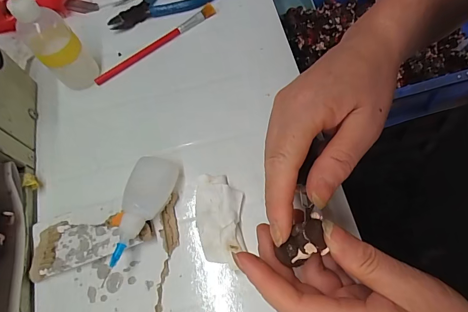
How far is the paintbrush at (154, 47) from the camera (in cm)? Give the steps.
Edge pixels: (97, 84), (214, 7)
True size across the view ~ 14.3 cm
Apparent size = sqrt((214 - 97)**2 + (84 - 7)**2) = 140 px
Focal length ~ 340 px
Distance = focal length * true size / apparent size = 340 * 14.3 / 140 = 34.7 cm
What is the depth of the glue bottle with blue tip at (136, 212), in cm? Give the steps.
Edge pixels: (162, 157), (112, 268)
True size across the view ~ 9.6 cm
Apparent size = sqrt((162 - 112)**2 + (268 - 157)**2) = 122 px
Distance = focal length * true size / apparent size = 340 * 9.6 / 122 = 26.8 cm
